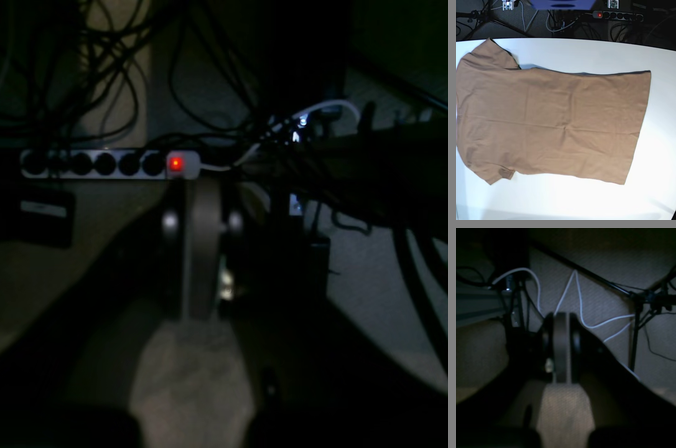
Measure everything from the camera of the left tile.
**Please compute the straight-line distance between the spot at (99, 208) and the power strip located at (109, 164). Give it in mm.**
Around 106 mm.

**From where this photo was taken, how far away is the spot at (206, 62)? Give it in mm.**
It's roughly 607 mm from the lens.

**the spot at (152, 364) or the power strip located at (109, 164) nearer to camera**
It looks like the power strip located at (109, 164) is nearer.

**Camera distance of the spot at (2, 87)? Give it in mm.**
I'd say 591 mm.

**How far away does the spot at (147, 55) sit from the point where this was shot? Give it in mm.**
600 mm from the camera.

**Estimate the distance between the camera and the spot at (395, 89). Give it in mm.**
Around 625 mm.

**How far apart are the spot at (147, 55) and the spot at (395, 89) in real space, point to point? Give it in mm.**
About 447 mm, straight-line.

